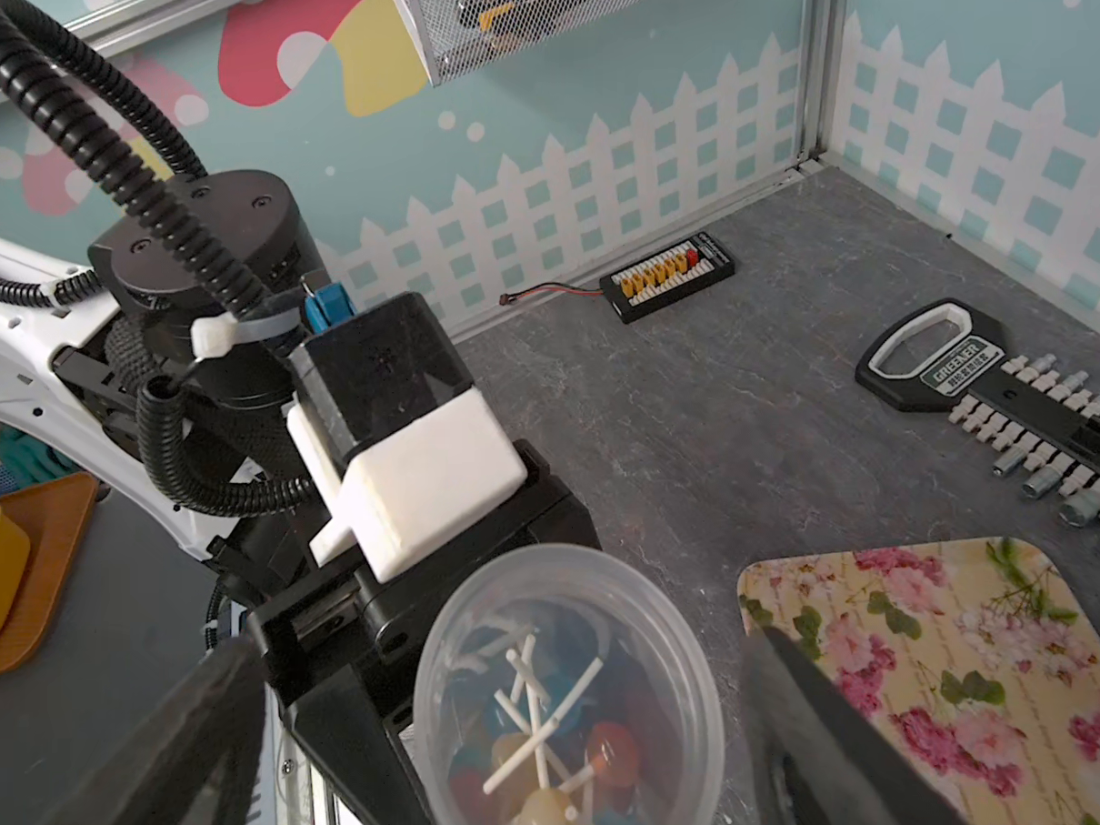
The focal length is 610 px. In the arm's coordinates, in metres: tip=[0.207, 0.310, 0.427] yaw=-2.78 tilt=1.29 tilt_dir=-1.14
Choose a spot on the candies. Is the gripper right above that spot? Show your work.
Candies: at (549, 765)
Going straight down, the gripper lands at: (532, 740)
Offset right in the image ≈ 0.002 m
Offset up in the image ≈ -0.003 m
Image right, in the arm's axes = (cos(yaw), sin(yaw)) = (cos(-2.78), sin(-2.78)) = (-0.935, -0.354)
Image up, in the arm's axes = (-sin(yaw), cos(yaw)) = (0.354, -0.935)
Move = offset right × image right + offset up × image up = 0.002 × (-0.935, -0.354) + (-0.003) × (0.354, -0.935) = (-0.003, 0.002) m
New position = tip + move = (0.207, 0.310) + (-0.003, 0.002) = (0.204, 0.312) m
Length of the move = √((-0.003)² + 0.002²) = 0.004 m
Lined up (within 0.02 m)? 0.004 < 0.02, so yes
